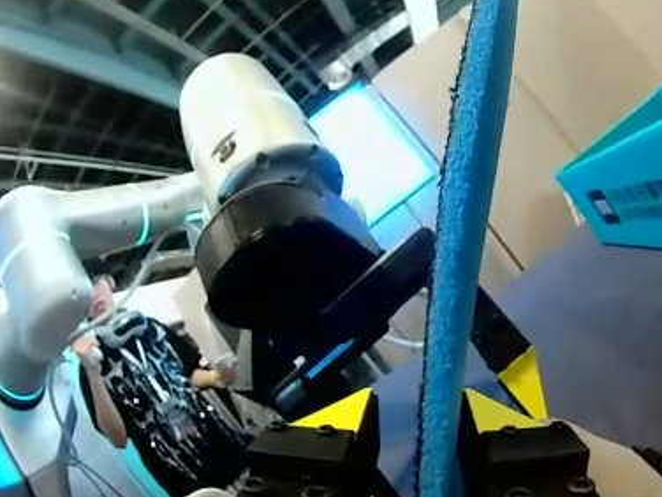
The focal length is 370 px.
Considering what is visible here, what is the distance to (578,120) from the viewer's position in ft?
5.136

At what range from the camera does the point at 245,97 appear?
0.255 metres

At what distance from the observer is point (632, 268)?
33.6cm

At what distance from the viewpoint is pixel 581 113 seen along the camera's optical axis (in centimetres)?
155.2

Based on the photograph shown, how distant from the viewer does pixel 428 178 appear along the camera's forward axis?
1.747 m

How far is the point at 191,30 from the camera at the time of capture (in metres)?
4.405

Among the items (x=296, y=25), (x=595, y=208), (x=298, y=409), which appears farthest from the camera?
(x=296, y=25)

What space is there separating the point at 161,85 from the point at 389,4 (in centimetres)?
386.7

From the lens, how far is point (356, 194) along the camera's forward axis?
181.6cm

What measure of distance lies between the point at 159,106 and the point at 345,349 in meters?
6.164

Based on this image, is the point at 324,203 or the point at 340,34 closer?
the point at 324,203

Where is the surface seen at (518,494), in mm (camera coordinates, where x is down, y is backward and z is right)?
(51, -56, 35)

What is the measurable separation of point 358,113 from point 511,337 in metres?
1.814

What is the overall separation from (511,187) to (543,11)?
3.602ft

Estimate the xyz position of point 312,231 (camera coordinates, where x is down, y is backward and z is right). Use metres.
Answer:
(-0.007, -0.148, -0.007)

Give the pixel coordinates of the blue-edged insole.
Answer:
(456, 265)

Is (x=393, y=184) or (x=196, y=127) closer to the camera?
(x=196, y=127)

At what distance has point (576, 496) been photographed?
0.170 feet
